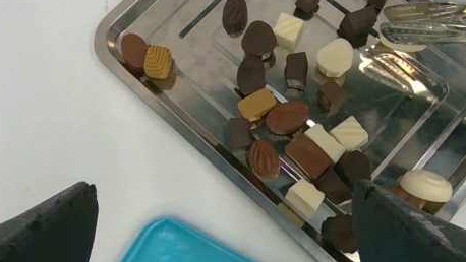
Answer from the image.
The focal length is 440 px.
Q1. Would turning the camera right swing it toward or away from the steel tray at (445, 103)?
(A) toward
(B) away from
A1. (A) toward

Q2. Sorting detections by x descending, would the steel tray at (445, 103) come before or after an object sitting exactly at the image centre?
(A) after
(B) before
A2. (B) before

